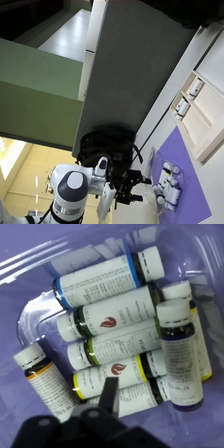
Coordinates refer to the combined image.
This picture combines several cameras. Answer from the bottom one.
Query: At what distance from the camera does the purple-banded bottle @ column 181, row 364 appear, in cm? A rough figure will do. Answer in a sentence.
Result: The estimated depth of the purple-banded bottle @ column 181, row 364 from the camera is 19 cm.
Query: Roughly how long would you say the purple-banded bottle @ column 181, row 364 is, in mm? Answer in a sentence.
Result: The length of the purple-banded bottle @ column 181, row 364 is about 80 mm.
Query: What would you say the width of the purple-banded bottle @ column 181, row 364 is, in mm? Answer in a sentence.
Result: The true width of the purple-banded bottle @ column 181, row 364 is 24 mm.
